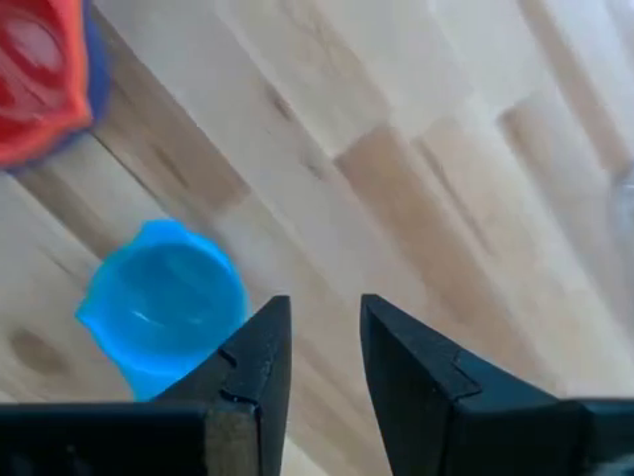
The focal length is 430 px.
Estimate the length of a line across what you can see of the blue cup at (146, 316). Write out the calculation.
Actual span ≈ 7.4 cm
Edge pixels: (106, 353), (220, 251)
Span in pixels = √((220 - 106)² + (353 - 251)²) = 153 px
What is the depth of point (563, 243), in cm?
27.9
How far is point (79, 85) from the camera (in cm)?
15.9
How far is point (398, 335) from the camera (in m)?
0.081
